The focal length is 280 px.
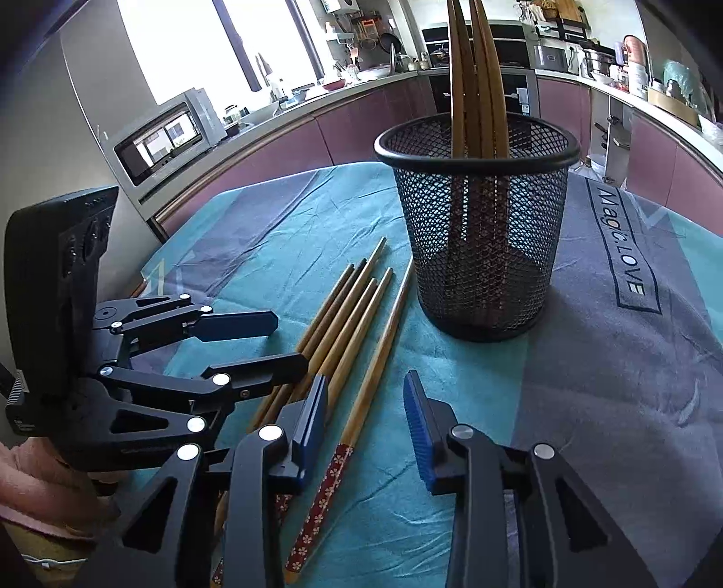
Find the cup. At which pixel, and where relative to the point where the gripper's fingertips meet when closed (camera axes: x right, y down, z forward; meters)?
(479, 217), offset (0.039, -0.070, -0.042)

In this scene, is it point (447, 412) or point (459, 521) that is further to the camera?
point (447, 412)

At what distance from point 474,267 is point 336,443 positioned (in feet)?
0.329

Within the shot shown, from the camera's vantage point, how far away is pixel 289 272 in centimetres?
22.0

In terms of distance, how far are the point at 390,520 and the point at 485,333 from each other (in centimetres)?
9.9

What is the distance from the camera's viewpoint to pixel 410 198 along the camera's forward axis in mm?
103

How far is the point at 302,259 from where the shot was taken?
8.95 inches

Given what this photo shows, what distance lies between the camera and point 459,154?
11.6 cm

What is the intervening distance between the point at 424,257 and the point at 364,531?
125 millimetres

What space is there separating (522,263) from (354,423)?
0.336 ft

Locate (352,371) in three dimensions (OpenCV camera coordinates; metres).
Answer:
(-0.006, 0.031, 0.145)

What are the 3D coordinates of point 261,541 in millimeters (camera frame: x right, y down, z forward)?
(-21, 46, 39)

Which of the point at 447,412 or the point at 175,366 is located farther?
the point at 175,366

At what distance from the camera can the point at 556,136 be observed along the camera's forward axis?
8.2cm

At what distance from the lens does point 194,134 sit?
643 mm

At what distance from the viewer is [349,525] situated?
0.094 m

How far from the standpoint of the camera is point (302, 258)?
22.7 cm

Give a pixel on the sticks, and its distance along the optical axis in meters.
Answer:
(338, 320), 0.165 meters

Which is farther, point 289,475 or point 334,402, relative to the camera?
point 334,402
